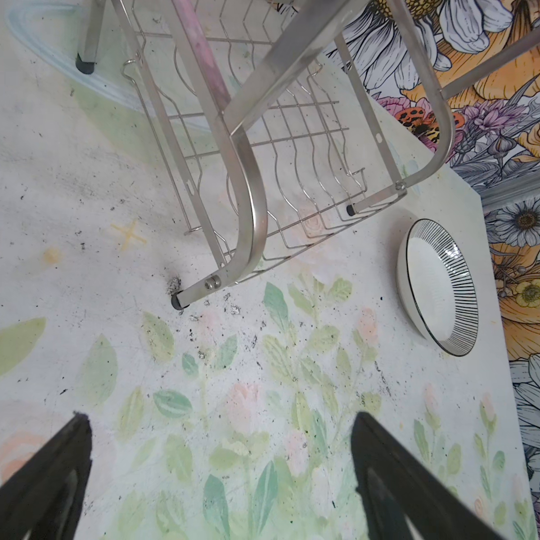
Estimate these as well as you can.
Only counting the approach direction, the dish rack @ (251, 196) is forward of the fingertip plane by nine centimetres.
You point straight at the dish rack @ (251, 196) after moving one centimetre to the right and five centimetres up.
